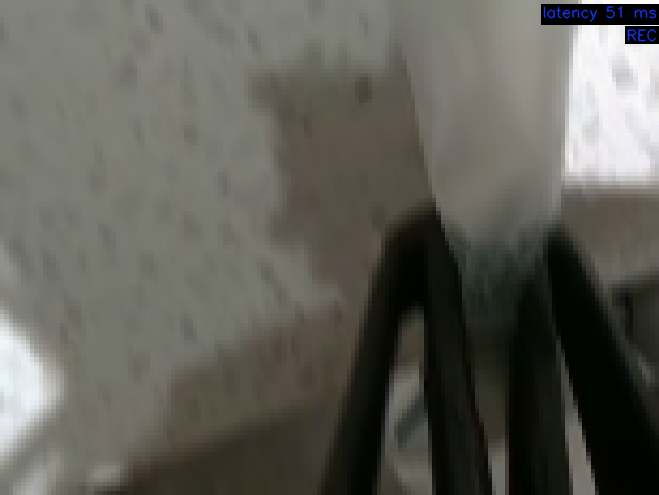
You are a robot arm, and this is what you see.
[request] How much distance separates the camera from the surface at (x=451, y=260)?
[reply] 4.7 inches
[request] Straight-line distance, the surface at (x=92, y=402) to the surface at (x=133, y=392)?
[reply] 0.3 inches
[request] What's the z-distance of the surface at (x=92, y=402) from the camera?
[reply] 6.2 inches
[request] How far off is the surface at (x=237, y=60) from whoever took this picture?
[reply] 5.2 inches
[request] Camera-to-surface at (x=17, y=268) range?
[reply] 5.8 inches
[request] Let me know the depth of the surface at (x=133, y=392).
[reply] 6.2 inches
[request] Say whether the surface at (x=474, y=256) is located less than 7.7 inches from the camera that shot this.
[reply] yes
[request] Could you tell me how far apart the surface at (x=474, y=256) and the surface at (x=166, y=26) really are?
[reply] 2.1 inches
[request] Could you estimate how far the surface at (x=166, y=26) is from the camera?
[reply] 5.1 inches
